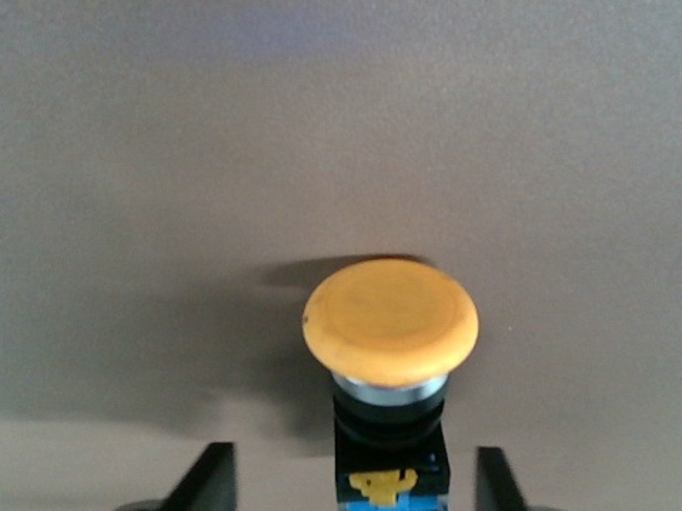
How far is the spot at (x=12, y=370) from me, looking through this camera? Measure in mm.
156 mm

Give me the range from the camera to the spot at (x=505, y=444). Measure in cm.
18.1 cm

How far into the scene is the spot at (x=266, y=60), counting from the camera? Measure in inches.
4.3 in

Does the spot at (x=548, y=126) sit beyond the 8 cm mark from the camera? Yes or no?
yes

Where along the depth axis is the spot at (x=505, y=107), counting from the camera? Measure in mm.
115 mm

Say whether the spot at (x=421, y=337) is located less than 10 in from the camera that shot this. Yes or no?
yes

